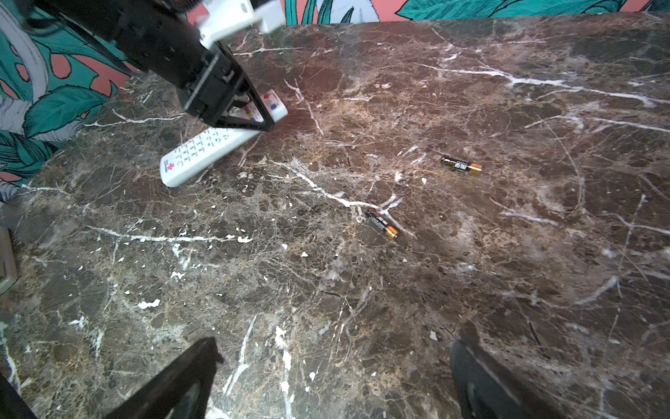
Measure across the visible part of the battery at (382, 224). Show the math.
Physical span ≈ 4.3 cm
Edge pixels: (366, 210), (396, 237)
Span in pixels = √((396 − 366)² + (237 − 210)²) = 40 px
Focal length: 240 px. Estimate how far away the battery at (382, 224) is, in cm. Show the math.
Depth = focal length × physical span / span in pixels = 240 × 4.3 / 40 = 25.8 cm
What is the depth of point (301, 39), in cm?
48.7
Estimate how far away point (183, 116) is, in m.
0.458
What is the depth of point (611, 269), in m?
0.203
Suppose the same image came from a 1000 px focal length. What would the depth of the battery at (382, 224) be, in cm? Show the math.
Depth = focal length × physical span / span in pixels = 1000 × 4.3 / 40 = 107.5 cm
